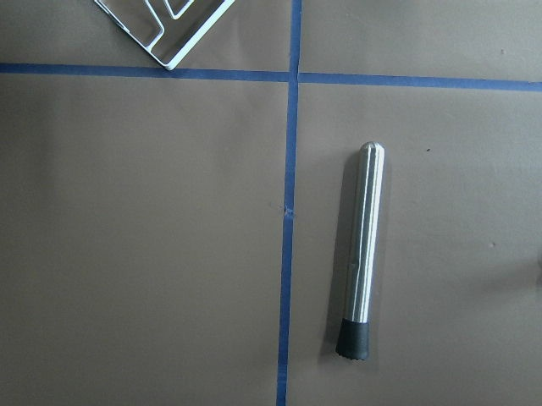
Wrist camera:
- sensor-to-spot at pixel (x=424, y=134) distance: 38.8 cm
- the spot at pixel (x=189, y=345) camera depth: 39.3 cm
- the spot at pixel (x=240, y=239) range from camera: 39.1 cm
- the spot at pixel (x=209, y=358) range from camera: 39.4 cm
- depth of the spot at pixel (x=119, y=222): 38.9 cm
